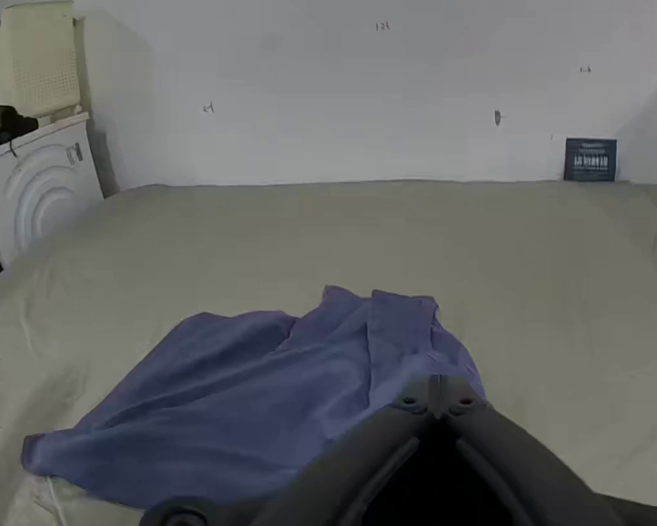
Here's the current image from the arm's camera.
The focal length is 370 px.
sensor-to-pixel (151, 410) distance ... 36.6 cm
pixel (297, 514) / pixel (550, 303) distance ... 51.9 cm
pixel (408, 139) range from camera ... 104.3 cm
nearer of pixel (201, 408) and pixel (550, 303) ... pixel (201, 408)
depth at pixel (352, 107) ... 104.9 cm
